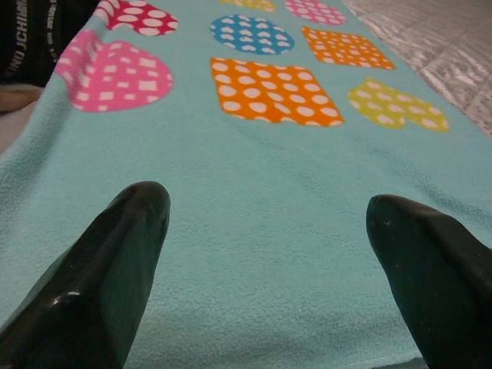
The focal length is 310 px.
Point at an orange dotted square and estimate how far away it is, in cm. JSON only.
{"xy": [275, 94], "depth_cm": 36.2}
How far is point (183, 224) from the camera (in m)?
0.21
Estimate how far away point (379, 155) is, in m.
0.31
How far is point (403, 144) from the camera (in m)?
0.34
